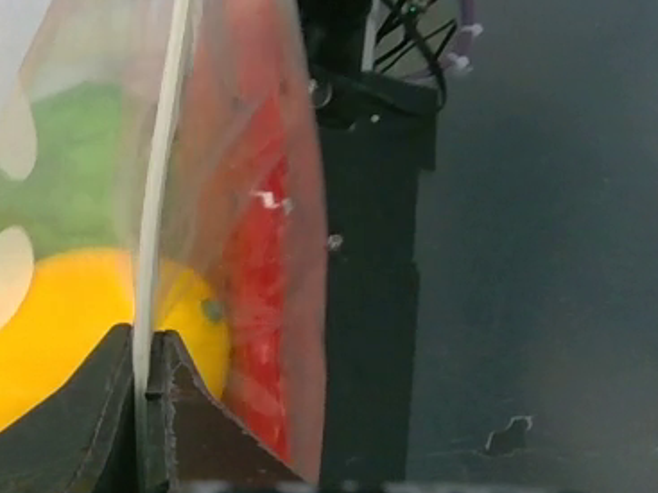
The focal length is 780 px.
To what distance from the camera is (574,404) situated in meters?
0.496

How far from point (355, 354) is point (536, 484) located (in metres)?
0.126

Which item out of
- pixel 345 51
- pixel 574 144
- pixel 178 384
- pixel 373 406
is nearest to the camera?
pixel 178 384

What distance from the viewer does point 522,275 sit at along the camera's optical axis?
519mm

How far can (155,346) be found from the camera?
0.127 metres

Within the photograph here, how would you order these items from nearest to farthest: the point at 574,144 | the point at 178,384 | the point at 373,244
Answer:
the point at 178,384 → the point at 373,244 → the point at 574,144

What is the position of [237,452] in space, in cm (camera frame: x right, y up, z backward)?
(-1.0, -2.3, -8.5)

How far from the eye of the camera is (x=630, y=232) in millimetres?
562

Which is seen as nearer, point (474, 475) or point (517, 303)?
point (474, 475)

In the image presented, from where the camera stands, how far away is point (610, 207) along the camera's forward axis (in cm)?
56.5

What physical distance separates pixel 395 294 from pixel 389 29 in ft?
0.646

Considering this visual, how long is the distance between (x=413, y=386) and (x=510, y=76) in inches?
9.67

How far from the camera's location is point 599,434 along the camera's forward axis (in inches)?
19.45

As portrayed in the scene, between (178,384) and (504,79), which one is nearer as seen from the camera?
(178,384)

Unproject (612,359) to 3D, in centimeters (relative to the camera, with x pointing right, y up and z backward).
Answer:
(17.0, -7.0, -51.8)

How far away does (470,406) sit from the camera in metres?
0.471

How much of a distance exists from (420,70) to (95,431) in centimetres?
49.6

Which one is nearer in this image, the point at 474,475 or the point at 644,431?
the point at 474,475

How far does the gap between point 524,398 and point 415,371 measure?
0.069 m

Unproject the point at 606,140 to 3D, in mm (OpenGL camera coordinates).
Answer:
(189, 74, -588)

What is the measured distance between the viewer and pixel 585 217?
21.84 inches

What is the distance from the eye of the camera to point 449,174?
53.0 centimetres
